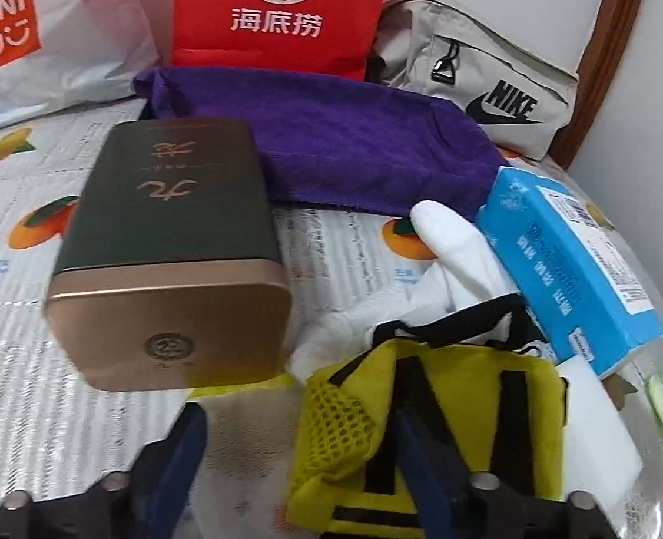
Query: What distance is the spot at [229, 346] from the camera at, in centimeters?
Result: 11.9 centimeters.
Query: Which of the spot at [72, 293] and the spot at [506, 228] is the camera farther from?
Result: The spot at [506, 228].
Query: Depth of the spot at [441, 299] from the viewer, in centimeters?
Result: 14.5 centimeters.
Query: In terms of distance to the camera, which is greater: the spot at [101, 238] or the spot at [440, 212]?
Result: The spot at [440, 212].
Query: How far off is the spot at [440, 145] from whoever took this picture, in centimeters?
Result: 34.7 centimeters.
